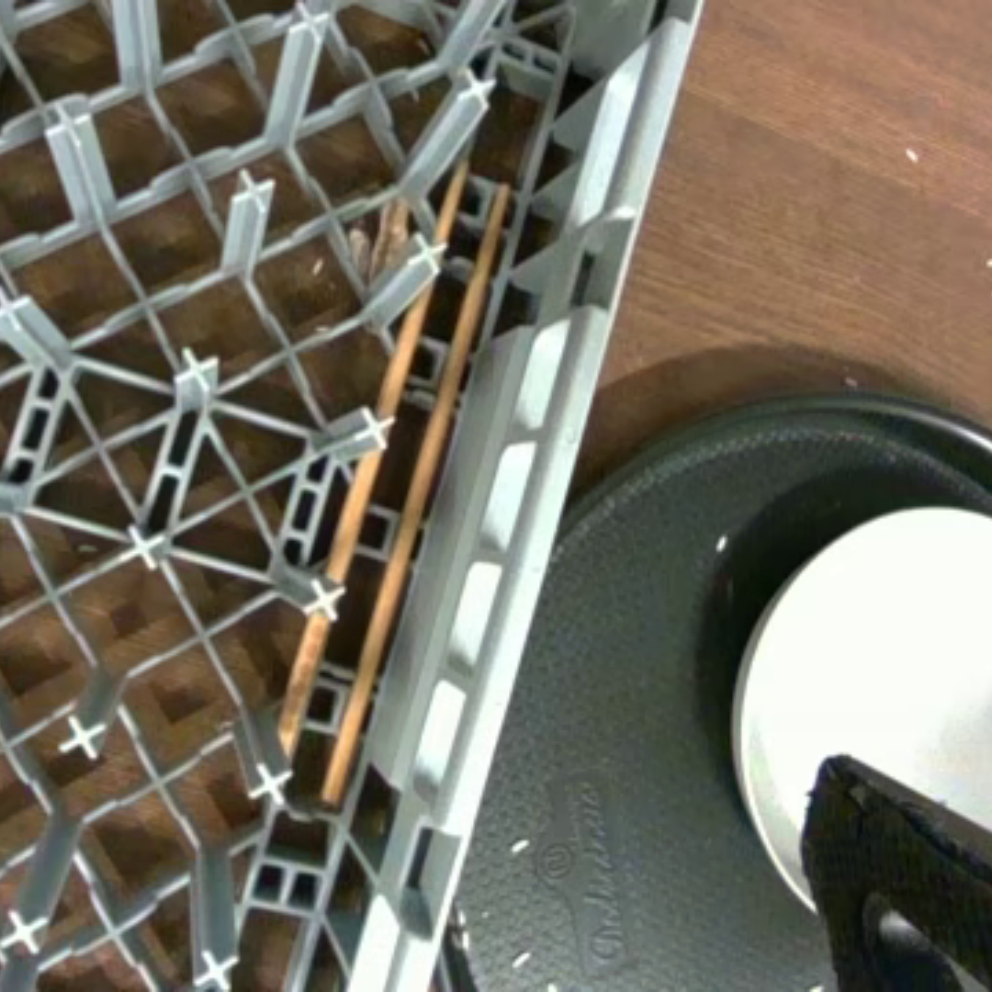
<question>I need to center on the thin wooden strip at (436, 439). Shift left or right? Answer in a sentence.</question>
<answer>The thin wooden strip at (436, 439) lies to the gripper's right.</answer>
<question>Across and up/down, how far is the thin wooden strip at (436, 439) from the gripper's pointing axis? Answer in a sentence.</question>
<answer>The in-plane displacement from the gripper axis to the thin wooden strip at (436, 439) amounts to 0.022 m to the right and 0.057 m down.</answer>
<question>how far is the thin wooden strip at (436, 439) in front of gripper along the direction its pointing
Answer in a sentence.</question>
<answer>Ignoring sideways offset, the thin wooden strip at (436, 439) is ahead of the fingertips along the approach axis by 0.244 m.</answer>
